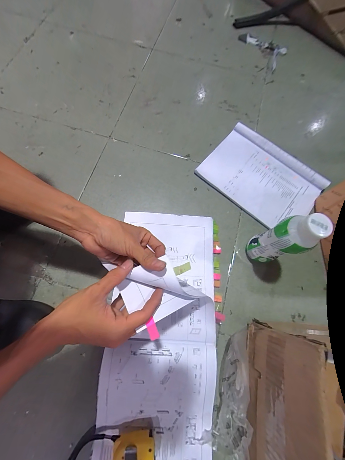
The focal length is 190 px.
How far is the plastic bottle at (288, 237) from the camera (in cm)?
37.6
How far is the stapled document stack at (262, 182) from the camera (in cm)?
52.3
